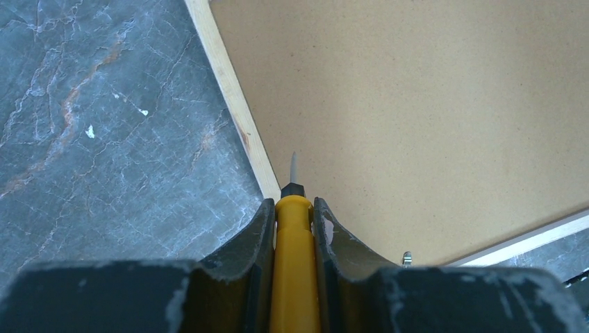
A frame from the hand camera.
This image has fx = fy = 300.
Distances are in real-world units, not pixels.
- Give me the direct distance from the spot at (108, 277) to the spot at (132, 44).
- 25.9 cm
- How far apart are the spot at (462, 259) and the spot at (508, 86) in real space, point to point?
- 17.8 cm
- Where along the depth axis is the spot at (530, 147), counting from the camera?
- 29.3 cm
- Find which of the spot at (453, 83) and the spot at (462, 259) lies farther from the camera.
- the spot at (462, 259)
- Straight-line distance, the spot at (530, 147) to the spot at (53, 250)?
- 46.2 cm
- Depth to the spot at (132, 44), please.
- 23.9 cm
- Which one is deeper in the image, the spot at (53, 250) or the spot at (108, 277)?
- the spot at (53, 250)
